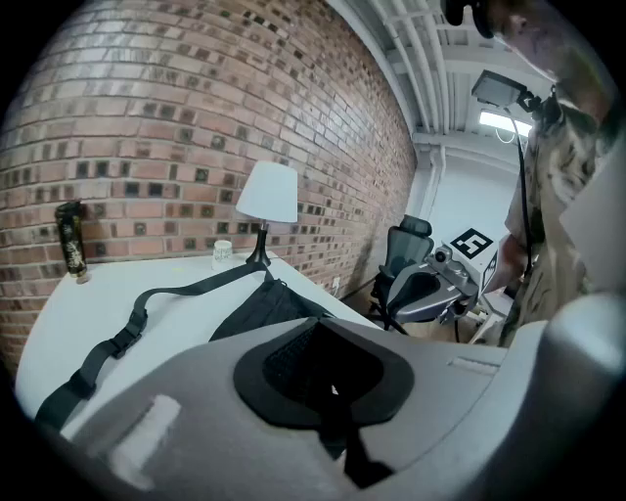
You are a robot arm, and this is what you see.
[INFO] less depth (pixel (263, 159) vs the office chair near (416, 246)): pixel (263, 159)
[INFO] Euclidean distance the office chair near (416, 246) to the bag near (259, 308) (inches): 60.6
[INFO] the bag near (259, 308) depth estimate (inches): 11.3
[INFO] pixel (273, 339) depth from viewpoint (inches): 2.9
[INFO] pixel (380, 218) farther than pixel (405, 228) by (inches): 12.7
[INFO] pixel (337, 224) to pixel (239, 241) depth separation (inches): 18.3
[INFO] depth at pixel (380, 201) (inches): 57.7
